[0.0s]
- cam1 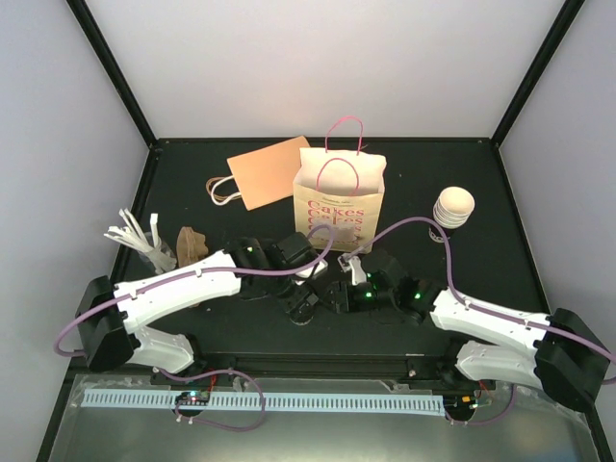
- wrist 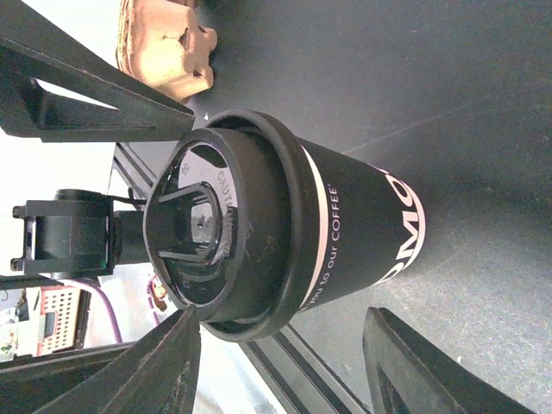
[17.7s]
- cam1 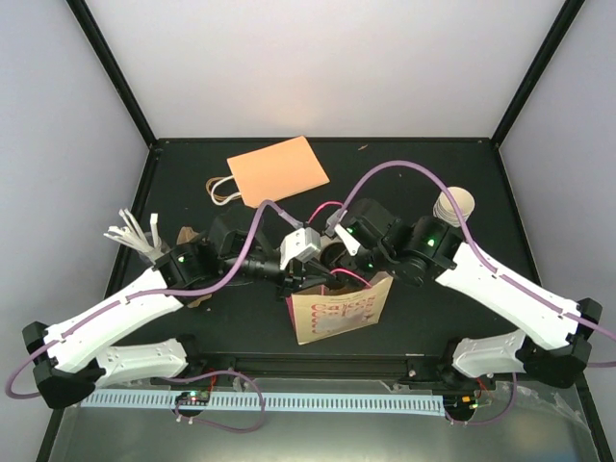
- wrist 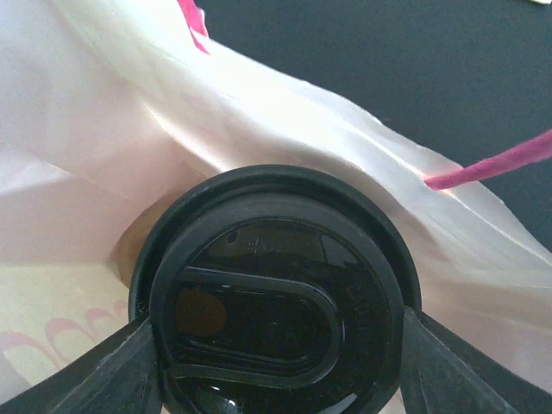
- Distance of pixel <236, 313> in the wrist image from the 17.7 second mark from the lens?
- I'd say 0.090m.
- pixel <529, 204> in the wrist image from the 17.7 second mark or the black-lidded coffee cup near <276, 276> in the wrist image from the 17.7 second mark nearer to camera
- The black-lidded coffee cup near <276, 276> in the wrist image from the 17.7 second mark is closer.
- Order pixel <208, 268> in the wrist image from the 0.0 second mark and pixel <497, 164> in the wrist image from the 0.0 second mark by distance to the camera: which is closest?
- Pretty sure it's pixel <208, 268> in the wrist image from the 0.0 second mark.
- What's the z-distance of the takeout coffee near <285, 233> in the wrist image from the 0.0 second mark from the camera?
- Depth: 0.104m.
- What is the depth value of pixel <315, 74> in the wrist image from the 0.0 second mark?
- About 0.249m from the camera.
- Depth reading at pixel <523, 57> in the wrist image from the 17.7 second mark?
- Estimated at 0.356m.
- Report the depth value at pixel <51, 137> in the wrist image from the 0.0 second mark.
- It's 0.140m away.
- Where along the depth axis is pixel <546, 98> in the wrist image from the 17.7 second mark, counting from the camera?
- Roughly 0.350m.
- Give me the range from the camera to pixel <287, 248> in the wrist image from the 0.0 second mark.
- I'd estimate 0.105m.
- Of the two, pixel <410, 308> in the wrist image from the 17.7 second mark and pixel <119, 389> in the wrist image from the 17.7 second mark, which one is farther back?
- Farther: pixel <410, 308> in the wrist image from the 17.7 second mark
